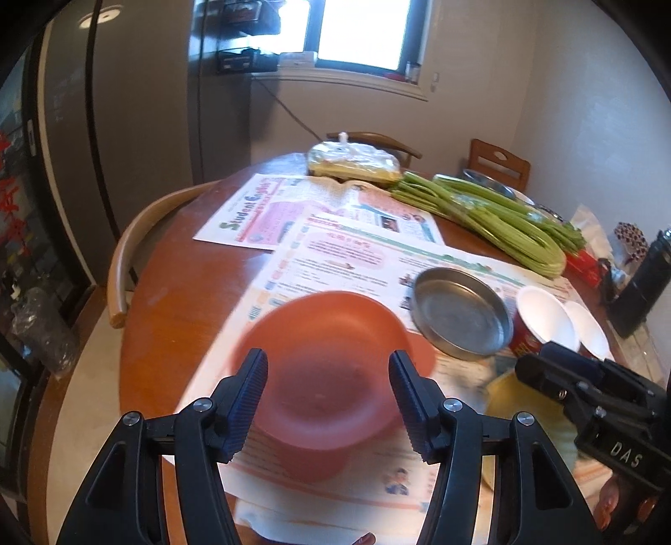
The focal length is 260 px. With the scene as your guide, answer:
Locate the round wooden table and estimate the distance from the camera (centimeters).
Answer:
(176,302), 24.8 centimeters

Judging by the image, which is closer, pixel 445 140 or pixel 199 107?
pixel 199 107

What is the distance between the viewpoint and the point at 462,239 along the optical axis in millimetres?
431

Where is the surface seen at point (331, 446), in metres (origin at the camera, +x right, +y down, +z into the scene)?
(0.000, 0.106, 0.149)

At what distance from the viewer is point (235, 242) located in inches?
13.09

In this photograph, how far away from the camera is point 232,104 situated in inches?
33.49

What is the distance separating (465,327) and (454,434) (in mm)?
245

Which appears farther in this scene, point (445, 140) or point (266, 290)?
point (445, 140)

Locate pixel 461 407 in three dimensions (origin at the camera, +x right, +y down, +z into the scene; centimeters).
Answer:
(4.4, 4.0, 7.2)

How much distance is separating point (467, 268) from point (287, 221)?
285mm

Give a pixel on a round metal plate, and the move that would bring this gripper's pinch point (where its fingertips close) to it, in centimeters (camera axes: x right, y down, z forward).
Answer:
[461,315], offset (16.1, 0.0, 15.9)

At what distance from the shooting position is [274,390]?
193mm

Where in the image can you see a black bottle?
(642, 285)

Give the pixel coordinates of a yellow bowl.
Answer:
(516,403)

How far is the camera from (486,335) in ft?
0.878

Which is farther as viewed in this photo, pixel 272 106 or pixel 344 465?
pixel 272 106

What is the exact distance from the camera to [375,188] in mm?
518

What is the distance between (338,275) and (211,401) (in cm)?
24.4

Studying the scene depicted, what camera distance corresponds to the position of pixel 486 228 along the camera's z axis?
42.4 cm

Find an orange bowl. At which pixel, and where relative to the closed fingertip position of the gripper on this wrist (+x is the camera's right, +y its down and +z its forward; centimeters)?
(327, 369), offset (-0.3, 3.5, 8.2)

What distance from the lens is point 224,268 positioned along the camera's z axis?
0.294 m

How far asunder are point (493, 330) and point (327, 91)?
1.326m
